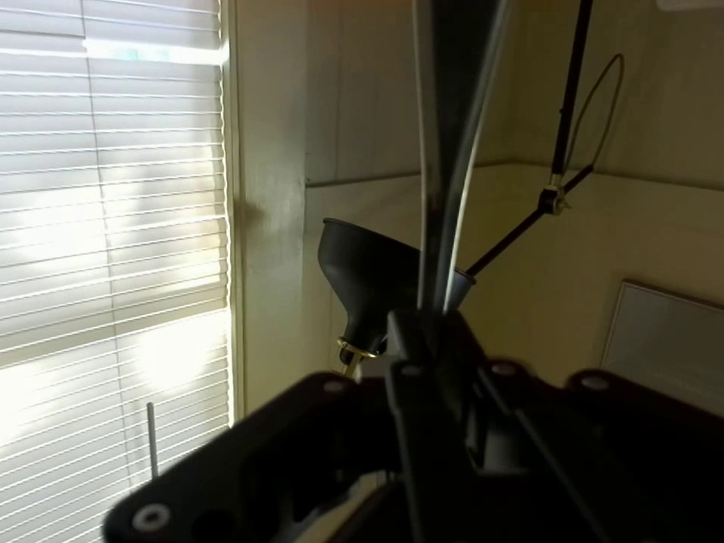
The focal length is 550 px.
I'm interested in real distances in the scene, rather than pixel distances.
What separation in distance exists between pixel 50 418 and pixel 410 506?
2.506 ft

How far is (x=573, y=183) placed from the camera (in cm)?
108.3

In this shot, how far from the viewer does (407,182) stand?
3.370 ft

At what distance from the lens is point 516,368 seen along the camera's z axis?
0.130 metres

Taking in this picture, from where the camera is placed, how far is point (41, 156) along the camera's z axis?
0.614 metres

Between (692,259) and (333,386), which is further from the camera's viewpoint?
(692,259)

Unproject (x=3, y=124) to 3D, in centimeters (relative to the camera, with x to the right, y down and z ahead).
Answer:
(-39.1, -16.0, 58.2)

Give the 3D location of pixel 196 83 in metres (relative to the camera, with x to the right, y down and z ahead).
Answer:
(-0.220, -0.250, 0.723)

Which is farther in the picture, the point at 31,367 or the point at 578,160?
the point at 578,160

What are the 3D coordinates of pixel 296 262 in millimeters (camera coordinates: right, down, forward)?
(-108, -14, 901)

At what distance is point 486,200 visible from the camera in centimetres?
124.2

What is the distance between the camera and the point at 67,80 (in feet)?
2.018

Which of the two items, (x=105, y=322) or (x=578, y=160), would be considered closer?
(x=105, y=322)

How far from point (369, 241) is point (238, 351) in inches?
14.61

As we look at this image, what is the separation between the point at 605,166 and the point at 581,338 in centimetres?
37.8

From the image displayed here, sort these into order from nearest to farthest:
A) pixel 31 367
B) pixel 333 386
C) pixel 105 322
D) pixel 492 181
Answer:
pixel 333 386 < pixel 31 367 < pixel 105 322 < pixel 492 181

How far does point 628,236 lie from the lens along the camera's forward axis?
3.668 feet

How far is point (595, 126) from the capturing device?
111.0cm

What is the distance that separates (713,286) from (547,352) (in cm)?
38.0

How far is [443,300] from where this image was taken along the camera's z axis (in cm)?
15.3

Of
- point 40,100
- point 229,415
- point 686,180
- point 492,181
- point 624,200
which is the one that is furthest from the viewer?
point 492,181

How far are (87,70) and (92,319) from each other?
308mm

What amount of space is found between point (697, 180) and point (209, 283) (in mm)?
860
